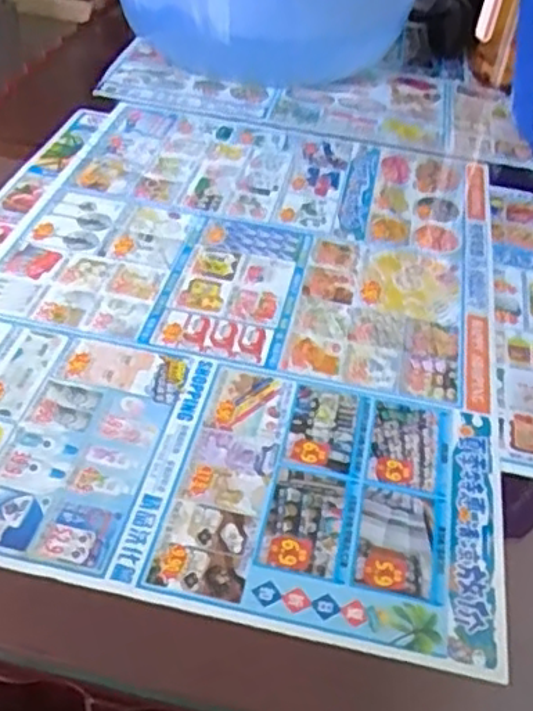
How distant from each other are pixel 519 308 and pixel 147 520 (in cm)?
27.1

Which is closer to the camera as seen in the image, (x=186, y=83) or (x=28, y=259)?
(x=28, y=259)

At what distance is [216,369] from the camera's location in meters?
0.412

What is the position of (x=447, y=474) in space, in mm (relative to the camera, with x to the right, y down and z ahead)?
(84, 56, 371)

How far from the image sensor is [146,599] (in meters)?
0.303

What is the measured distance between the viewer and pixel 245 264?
0.496m

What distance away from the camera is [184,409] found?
0.386 metres

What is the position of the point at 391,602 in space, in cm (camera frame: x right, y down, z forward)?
(5.0, 9.8, 31.3)

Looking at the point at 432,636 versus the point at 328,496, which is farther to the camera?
the point at 328,496

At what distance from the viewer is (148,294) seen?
45.9 cm

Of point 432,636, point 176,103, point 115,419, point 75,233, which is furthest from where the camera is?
point 176,103

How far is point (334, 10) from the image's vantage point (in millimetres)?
686

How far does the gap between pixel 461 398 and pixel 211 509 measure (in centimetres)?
15.2

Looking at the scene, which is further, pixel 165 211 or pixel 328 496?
pixel 165 211

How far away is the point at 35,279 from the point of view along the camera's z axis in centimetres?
45.9

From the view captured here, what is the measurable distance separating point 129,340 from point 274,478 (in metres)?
0.119

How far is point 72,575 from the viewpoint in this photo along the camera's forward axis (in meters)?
0.308

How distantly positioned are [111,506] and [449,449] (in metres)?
0.162

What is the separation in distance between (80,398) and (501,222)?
0.330m

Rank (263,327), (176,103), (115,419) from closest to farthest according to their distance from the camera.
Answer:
(115,419), (263,327), (176,103)

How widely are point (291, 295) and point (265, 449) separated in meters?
0.128

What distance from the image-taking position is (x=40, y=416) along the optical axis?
0.373 meters

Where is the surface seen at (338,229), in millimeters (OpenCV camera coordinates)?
(47, -83, 540)
